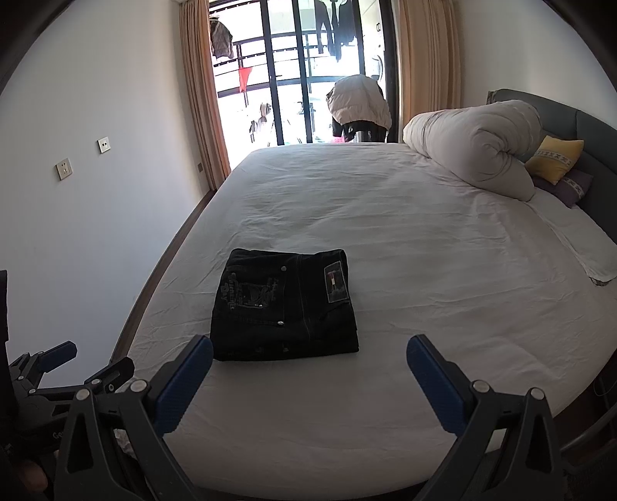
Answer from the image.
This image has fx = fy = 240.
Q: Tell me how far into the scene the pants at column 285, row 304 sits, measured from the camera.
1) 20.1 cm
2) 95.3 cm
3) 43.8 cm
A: 3
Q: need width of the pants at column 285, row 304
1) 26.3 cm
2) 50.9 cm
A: 1
